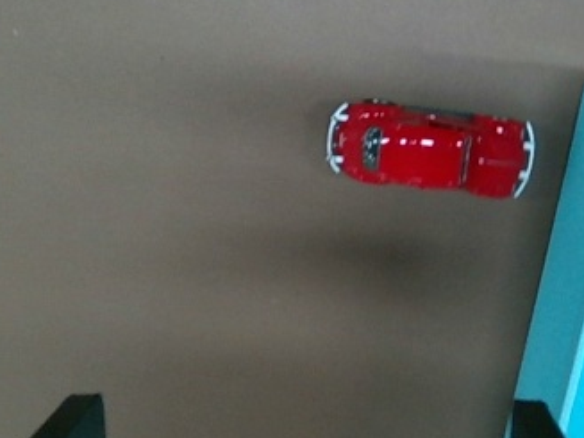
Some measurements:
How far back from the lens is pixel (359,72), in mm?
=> 392mm
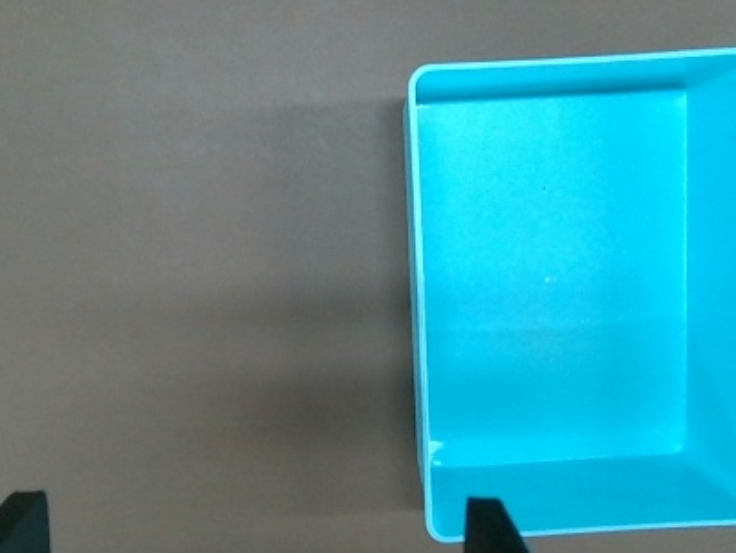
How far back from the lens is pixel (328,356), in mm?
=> 575mm
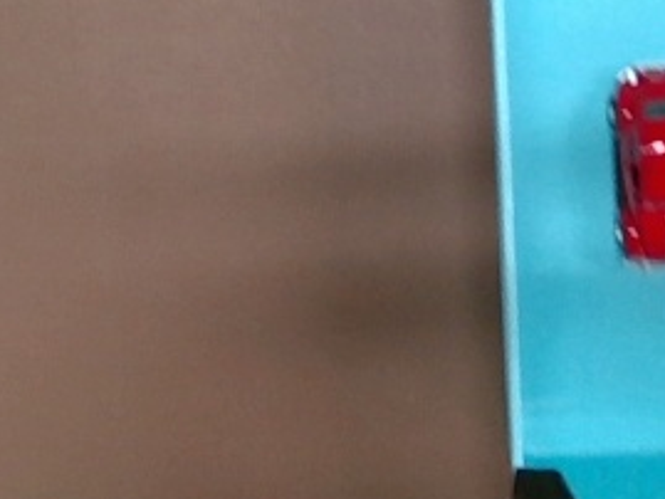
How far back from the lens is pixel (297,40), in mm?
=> 544mm
